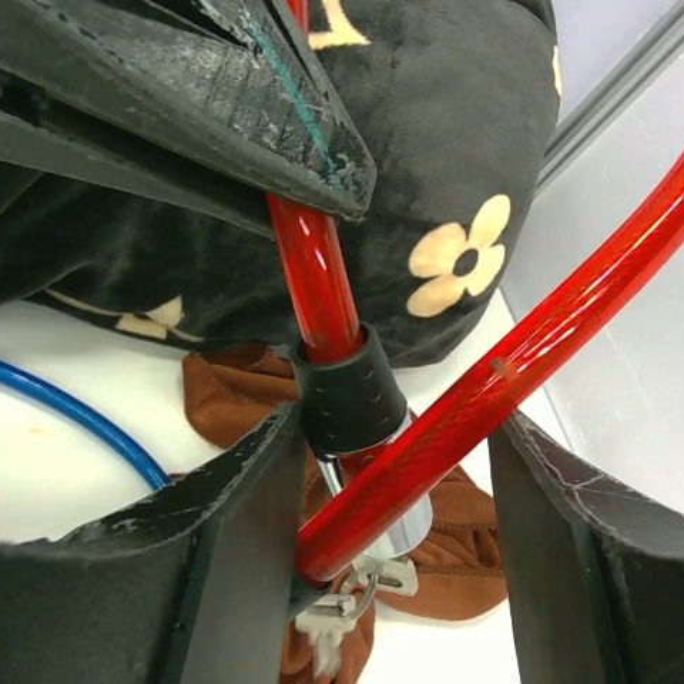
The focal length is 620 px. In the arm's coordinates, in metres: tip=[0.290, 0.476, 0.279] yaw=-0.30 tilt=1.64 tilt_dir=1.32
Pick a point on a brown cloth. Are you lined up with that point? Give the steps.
Brown cloth: pixel (241, 381)
Where the gripper would land if lowered straight down: (93, 677)
Offset right in the picture ≈ 0.030 m
Offset up in the picture ≈ 0.189 m
Picture right, in the arm's axes = (cos(yaw), sin(yaw)) = (cos(-0.30), sin(-0.30)) = (0.955, -0.296)
Picture up, in the arm's axes = (-sin(yaw), cos(yaw)) = (0.296, 0.955)
Move = offset right * picture right + offset up * picture up = 0.030 * (0.955, -0.296) + 0.189 * (0.296, 0.955) = (0.085, 0.172) m
New position = tip + move = (0.290, 0.476) + (0.085, 0.172) = (0.375, 0.648) m
Length of the move = sqrt(0.085^2 + 0.172^2) = 0.192 m
Lined up (within 0.02 m)? 0.192 >= 0.02, so no
